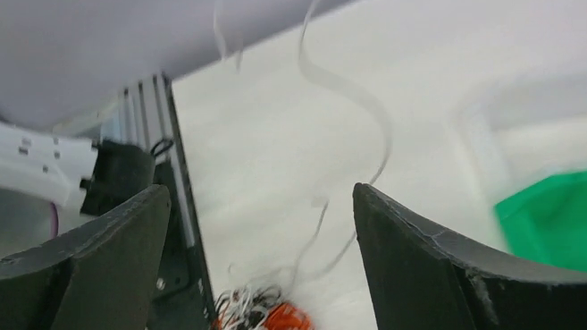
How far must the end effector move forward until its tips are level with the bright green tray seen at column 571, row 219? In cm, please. I'd say 10.1cm.
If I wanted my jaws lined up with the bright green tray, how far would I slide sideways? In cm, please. It comes to 30.5cm to the right.
